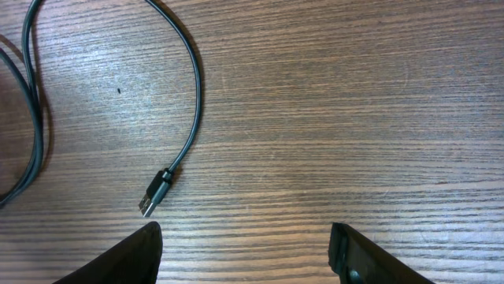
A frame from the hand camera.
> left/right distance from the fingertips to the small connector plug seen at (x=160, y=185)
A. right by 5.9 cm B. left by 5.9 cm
B
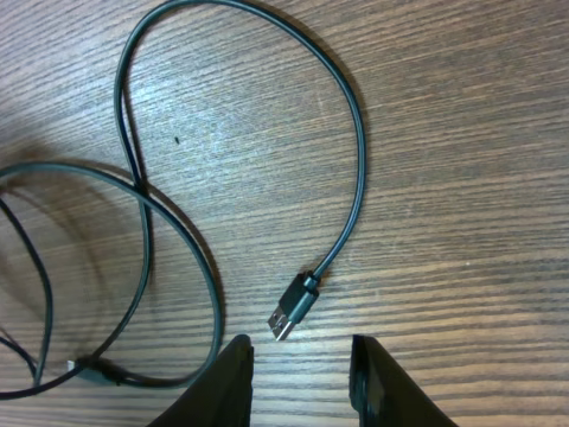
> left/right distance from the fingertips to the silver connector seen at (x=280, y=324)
left by 1.3 cm
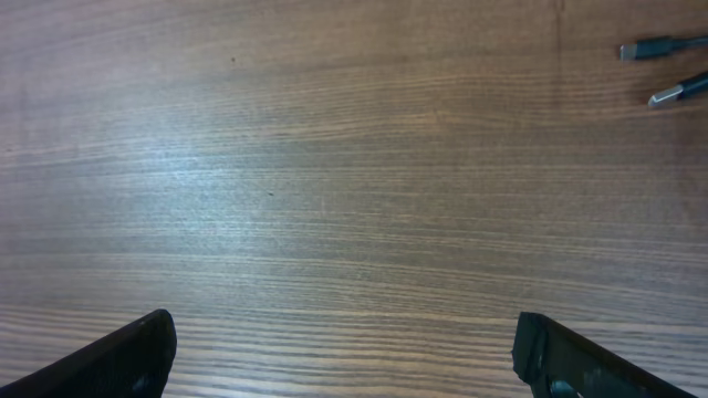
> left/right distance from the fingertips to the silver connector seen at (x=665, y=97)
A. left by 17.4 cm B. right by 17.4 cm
B
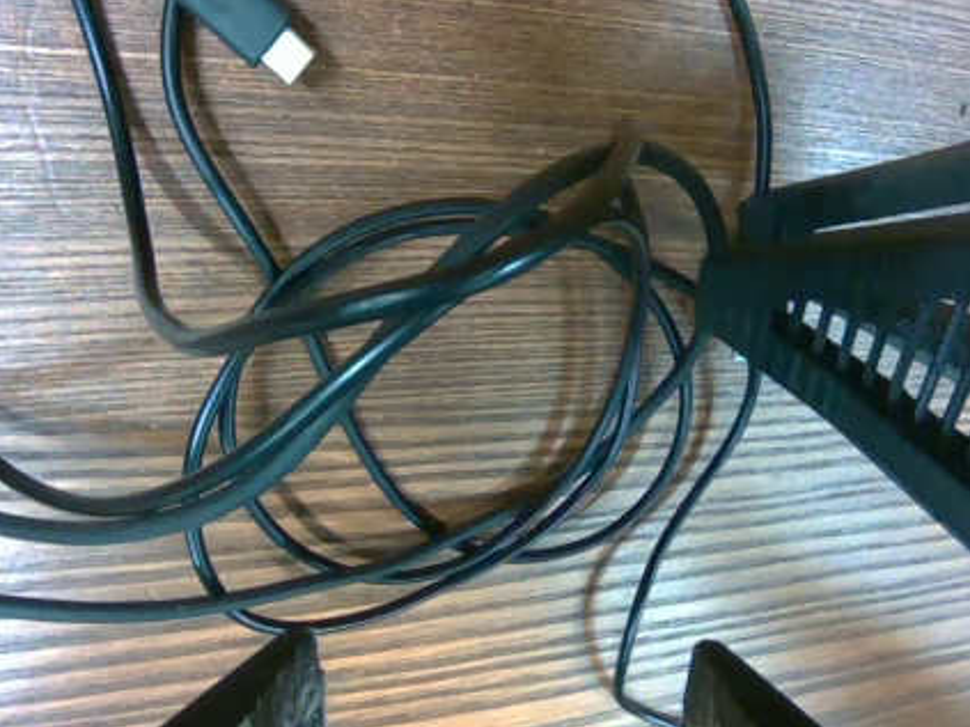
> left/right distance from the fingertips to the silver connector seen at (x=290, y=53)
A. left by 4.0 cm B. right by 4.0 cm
A
